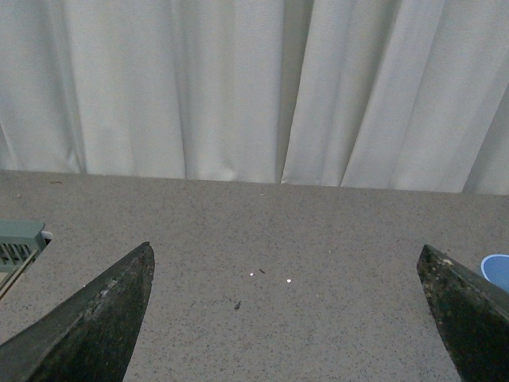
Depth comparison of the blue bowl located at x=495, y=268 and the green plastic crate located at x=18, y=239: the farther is the green plastic crate.
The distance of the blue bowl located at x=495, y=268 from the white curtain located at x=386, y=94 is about 32.6 cm.
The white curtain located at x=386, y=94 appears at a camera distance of 55.4 cm.
